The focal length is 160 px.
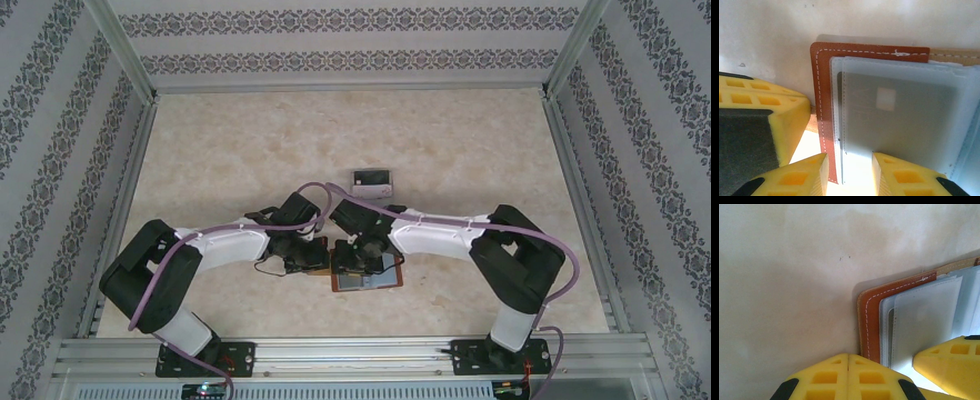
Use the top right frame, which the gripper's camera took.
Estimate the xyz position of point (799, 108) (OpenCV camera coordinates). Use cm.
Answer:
(-2.7, 0.5, 8.9)

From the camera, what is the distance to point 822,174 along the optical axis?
77 mm

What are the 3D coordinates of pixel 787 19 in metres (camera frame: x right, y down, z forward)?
(-0.035, -0.045, 0.089)

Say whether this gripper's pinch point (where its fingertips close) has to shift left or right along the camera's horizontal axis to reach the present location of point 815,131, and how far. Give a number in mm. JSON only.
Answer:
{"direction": "left", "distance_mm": 25}

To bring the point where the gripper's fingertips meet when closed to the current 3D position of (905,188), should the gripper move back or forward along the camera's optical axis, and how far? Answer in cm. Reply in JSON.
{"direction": "back", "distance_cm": 3.6}

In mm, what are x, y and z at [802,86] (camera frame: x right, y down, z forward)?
(-31, -8, 105)

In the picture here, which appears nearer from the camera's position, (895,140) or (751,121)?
(751,121)

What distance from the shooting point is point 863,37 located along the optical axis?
3.03 inches

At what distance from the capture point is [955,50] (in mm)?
63

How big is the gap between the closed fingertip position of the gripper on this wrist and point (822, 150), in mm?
30

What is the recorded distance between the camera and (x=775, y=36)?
3.82 inches

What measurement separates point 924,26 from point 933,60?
0.56 inches

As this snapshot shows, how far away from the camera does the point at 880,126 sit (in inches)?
3.35

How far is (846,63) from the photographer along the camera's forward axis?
0.256ft

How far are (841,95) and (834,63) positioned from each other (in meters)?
0.017

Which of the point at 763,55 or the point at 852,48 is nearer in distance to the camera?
the point at 852,48

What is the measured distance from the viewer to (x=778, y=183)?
2.45 inches

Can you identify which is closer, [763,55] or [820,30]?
[820,30]

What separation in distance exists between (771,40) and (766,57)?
0.013 metres

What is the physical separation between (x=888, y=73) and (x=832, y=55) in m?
0.030

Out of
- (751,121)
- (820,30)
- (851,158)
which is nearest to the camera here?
(751,121)

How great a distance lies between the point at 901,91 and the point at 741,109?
0.221 ft

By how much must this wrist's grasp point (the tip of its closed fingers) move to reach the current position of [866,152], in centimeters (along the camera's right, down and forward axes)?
(1.0, -0.3, 0.4)

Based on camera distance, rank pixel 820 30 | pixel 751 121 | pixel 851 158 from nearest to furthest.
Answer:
1. pixel 751 121
2. pixel 820 30
3. pixel 851 158

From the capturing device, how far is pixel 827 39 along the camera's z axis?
0.278 ft

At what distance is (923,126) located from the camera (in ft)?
0.249
